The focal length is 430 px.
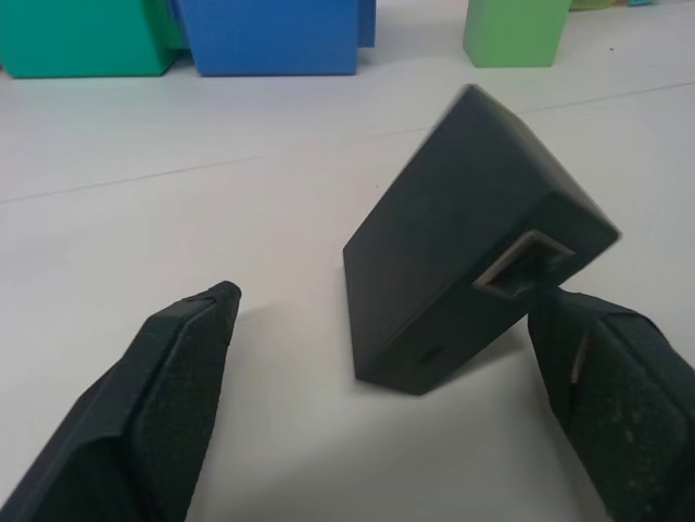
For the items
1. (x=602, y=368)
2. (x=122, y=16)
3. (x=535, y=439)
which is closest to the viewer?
(x=602, y=368)

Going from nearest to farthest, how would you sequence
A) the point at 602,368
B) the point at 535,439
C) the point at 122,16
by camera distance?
1. the point at 602,368
2. the point at 535,439
3. the point at 122,16

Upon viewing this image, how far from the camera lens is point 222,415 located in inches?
3.77

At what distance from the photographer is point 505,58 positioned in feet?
0.88

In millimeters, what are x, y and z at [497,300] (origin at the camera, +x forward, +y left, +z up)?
(80, -28, -7)

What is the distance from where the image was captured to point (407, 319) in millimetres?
82

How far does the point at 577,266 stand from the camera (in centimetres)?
7.5

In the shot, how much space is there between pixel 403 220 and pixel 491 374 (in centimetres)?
4.2

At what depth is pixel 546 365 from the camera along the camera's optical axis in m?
0.09

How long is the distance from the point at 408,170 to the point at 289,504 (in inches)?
3.04

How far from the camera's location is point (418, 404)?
9.8cm

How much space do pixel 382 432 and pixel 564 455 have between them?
0.123ft

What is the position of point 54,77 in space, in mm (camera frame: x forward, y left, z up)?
(265, 183, 116)

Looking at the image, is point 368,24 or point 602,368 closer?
point 602,368

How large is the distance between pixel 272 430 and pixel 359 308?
3.3 centimetres

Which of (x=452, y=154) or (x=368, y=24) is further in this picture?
(x=368, y=24)

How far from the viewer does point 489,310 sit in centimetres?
8.0

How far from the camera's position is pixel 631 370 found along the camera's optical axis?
0.207 feet

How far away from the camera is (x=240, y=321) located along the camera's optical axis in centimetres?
11.5

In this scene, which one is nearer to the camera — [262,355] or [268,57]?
[262,355]

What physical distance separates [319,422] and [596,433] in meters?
0.05

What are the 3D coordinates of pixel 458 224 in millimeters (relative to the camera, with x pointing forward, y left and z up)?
(79, -21, 7)
